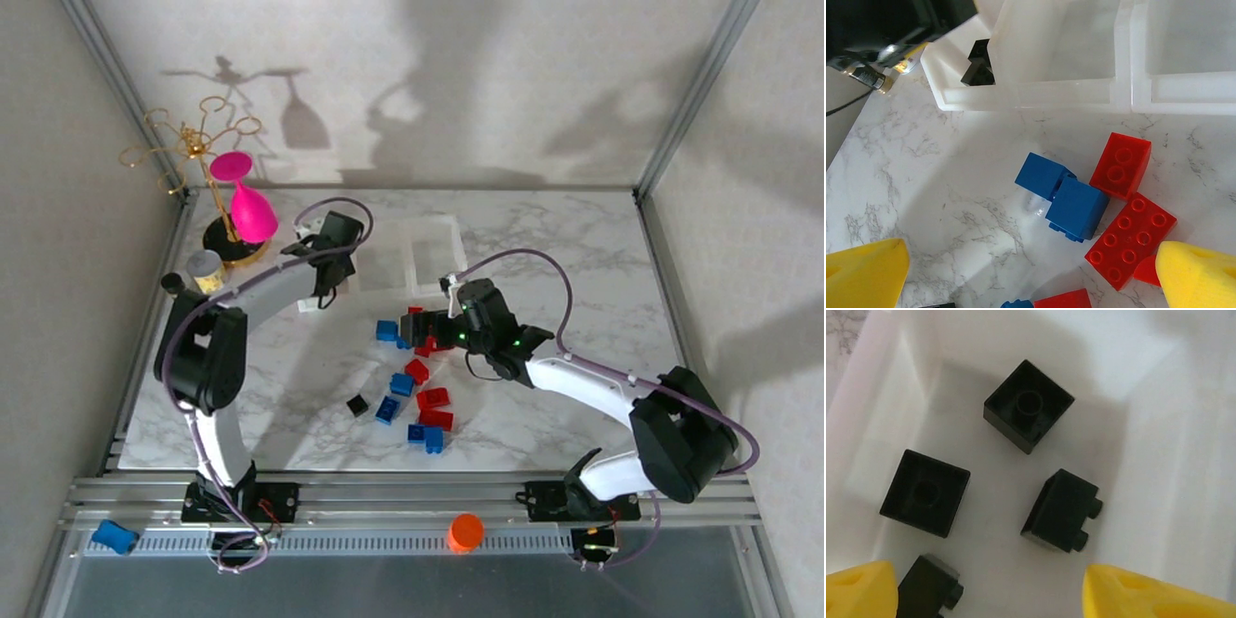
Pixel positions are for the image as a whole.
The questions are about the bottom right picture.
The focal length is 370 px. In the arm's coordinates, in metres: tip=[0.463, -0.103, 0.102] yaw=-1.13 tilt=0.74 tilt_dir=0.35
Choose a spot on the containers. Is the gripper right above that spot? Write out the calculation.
Containers: at (847, 443)
Where the gripper would land: (975, 567)
Error right in the picture ~ -0.044 m
Error up in the picture ~ 0.041 m
Picture right, in the arm's axes = (cos(yaw), sin(yaw)) = (cos(-1.13), sin(-1.13)) = (0.427, -0.904)
Picture up, in the arm's axes = (-sin(yaw), cos(yaw)) = (0.904, 0.427)
Move = error right * picture right + error up * picture up = -0.044 * (0.427, -0.904) + 0.041 * (0.904, 0.427) = (0.018, 0.057) m
Goal = tip + move = (0.463, -0.103) + (0.018, 0.057) = (0.481, -0.046) m
Distance to move = sqrt(0.018**2 + 0.057**2) = 0.060 m
Lined up (within 0.02 m)? 0.060 >= 0.02, so no
